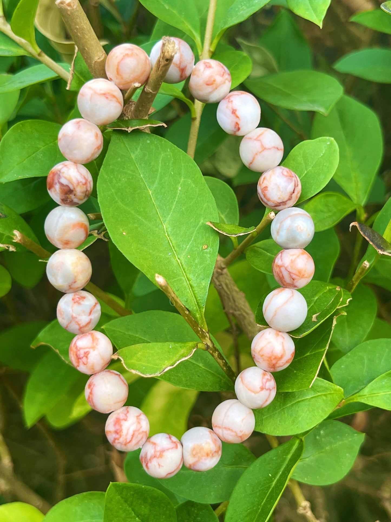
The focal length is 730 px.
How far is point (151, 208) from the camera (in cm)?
12.9
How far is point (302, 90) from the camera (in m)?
0.167
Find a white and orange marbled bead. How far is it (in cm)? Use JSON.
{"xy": [100, 101], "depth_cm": 12.3}
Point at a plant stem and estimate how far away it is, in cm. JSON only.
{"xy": [195, 327], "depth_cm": 12.8}
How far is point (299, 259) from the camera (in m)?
0.129
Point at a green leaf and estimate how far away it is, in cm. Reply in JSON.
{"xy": [160, 213], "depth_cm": 12.9}
